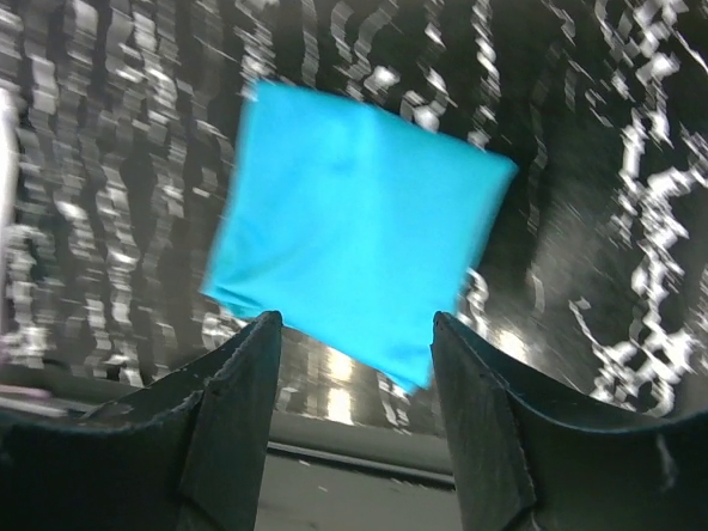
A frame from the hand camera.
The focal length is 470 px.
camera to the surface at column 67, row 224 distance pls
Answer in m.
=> ~0.478 metres.
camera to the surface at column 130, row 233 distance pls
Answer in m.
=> ~0.454 metres.
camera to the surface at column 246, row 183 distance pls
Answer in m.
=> ~0.372 metres.
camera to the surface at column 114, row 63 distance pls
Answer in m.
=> ~0.438 metres.
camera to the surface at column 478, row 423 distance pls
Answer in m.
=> ~0.093 metres.
